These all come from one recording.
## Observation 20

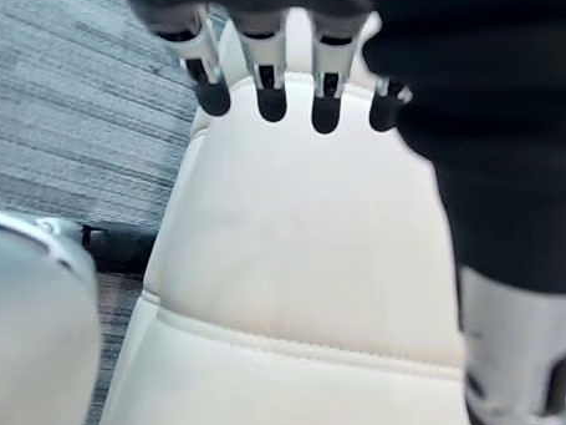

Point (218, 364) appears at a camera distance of 22.2 cm.
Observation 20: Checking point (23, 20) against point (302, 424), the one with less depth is point (302, 424).
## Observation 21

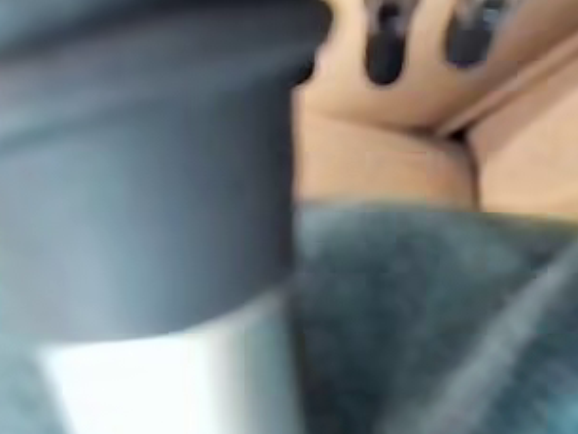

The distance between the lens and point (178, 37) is 4.6 cm.
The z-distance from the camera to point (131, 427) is 6.1 cm.
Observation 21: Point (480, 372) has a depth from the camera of 8.0 cm.
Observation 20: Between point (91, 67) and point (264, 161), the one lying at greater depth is point (91, 67).
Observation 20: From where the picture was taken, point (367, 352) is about 23.6 cm away.
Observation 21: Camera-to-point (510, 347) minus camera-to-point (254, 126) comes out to 2.4 cm.
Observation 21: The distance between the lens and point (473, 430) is 7.7 cm.
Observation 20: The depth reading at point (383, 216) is 25.4 cm.
